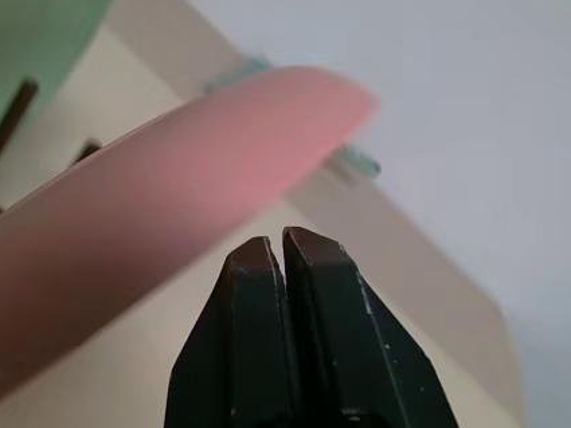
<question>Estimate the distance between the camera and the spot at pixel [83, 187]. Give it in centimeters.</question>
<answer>9.0 cm</answer>
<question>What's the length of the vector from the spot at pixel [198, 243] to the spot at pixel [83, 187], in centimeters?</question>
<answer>2.5 cm</answer>
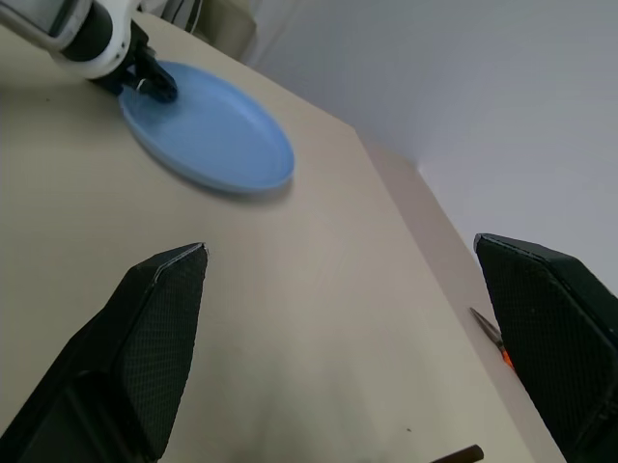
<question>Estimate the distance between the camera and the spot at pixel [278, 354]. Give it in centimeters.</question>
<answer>27.6 cm</answer>
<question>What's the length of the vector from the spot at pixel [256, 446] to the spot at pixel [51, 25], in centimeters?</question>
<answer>28.8 cm</answer>
